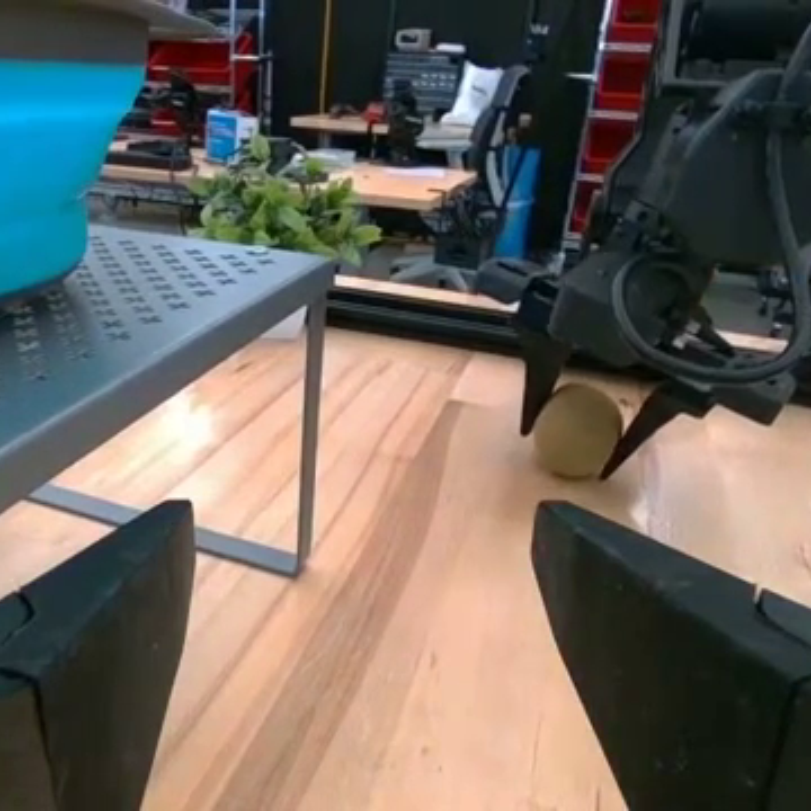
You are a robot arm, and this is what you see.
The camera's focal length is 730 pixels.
| the brownish-green oval fruit grasp width | 4.6 cm |
